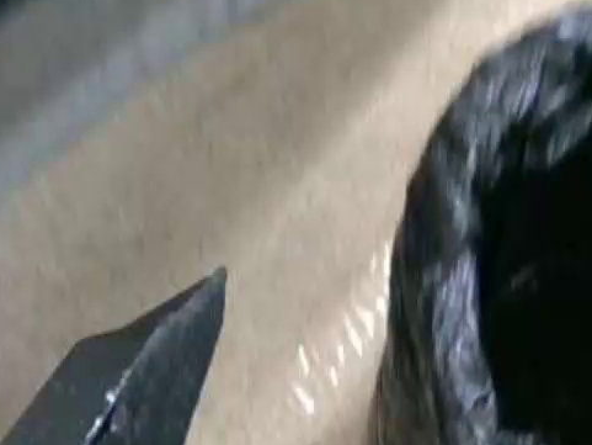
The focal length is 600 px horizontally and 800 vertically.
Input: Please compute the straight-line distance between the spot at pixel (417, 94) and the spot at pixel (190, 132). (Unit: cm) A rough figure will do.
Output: 21 cm
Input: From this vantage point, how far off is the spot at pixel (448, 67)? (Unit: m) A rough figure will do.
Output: 0.61 m
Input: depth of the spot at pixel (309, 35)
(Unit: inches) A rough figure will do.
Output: 23 in
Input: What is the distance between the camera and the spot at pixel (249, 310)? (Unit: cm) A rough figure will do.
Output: 45 cm
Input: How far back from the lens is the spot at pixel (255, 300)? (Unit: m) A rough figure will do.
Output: 0.45 m
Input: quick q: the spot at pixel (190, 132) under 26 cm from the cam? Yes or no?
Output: no
